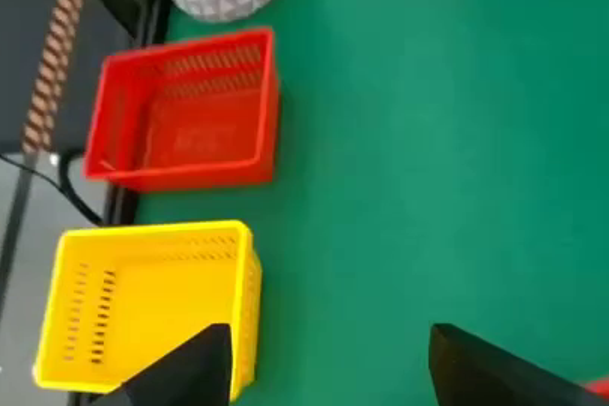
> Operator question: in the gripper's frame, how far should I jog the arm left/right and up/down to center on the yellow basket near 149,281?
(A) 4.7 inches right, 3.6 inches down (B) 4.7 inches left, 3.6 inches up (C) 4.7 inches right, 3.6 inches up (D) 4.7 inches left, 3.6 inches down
(D)
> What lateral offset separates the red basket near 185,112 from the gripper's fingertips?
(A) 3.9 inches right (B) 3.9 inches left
(B)
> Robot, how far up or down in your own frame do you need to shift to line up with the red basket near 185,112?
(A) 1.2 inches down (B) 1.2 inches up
(B)
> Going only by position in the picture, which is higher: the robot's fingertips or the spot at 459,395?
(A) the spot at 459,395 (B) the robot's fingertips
(B)
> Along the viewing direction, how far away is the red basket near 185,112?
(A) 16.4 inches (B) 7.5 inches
(A)
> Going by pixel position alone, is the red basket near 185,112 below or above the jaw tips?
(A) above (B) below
(A)
